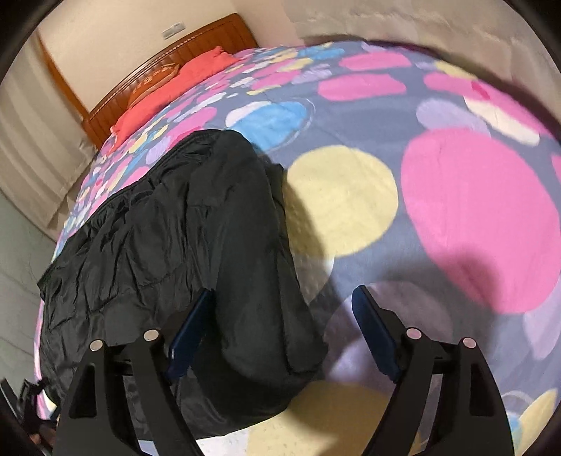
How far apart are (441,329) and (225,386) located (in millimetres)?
120

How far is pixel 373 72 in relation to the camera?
269 millimetres

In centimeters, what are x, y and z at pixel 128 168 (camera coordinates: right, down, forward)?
(-42.8, -18.2, 45.4)

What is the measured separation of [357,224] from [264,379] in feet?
0.36

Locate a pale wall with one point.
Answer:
(111, 44)

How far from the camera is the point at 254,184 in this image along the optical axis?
0.15 m

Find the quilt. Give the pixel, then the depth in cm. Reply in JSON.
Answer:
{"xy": [456, 210], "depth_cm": 11.4}

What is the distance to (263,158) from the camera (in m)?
0.22

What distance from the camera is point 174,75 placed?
2.803 ft

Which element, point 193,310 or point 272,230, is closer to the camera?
point 193,310

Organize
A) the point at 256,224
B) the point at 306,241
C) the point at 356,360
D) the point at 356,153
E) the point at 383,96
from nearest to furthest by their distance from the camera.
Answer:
the point at 356,360
the point at 256,224
the point at 306,241
the point at 356,153
the point at 383,96

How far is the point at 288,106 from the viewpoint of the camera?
27.4cm

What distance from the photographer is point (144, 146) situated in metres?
0.50

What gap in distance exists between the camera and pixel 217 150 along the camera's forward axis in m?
0.19

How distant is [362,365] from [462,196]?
0.13 m

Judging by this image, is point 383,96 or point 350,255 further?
point 383,96

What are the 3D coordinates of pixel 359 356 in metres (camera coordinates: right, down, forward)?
(0.041, 0.066, 0.098)

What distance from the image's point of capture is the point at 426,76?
0.22 meters

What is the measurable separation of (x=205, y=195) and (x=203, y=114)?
36.3 cm
